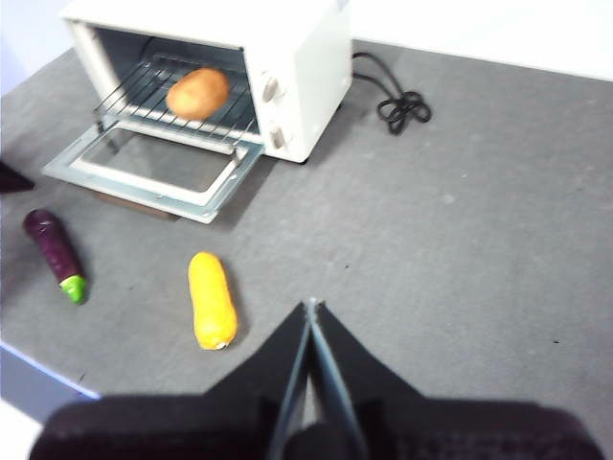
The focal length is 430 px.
distance between pixel 160,69 and pixel 34,265 (centimetres):
38
nearer item, pixel 362,99 vs pixel 11,264:
pixel 11,264
farther of pixel 160,68 and pixel 573,265:
pixel 160,68
range to pixel 34,265 (centimetres):
59
camera range to pixel 160,69 (centimetres):
75
